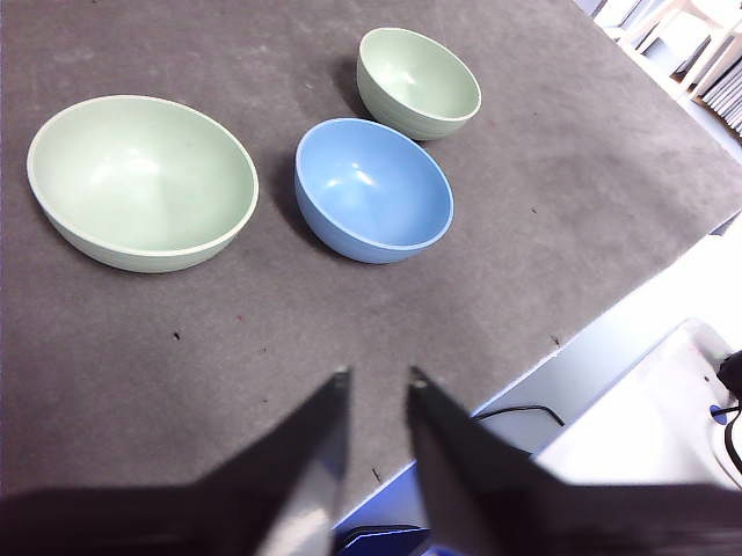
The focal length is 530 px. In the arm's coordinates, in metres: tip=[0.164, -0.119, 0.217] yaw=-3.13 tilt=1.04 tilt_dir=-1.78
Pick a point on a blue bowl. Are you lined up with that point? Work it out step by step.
Blue bowl: pixel (375, 197)
Spot straight below the gripper: (243, 545)
Error right in the image ≈ 0.075 m
Error up in the image ≈ 0.295 m
Image right, in the arm's axes = (cos(yaw), sin(yaw)) = (cos(-3.13), sin(-3.13)) = (-1.000, -0.012)
Image up, in the arm's axes = (-sin(yaw), cos(yaw)) = (0.012, -1.000)
Move = error right · image right + error up · image up = 0.075 · (-1.000, -0.012) + 0.295 · (0.012, -1.000) = (-0.071, -0.296) m
Target = tip + move = (0.164, -0.119) + (-0.071, -0.296) = (0.093, -0.415) m
Length of the move = √((-0.071)² + (-0.296)²) = 0.304 m
Lined up (within 0.02 m)? 0.304 ≥ 0.02, so no
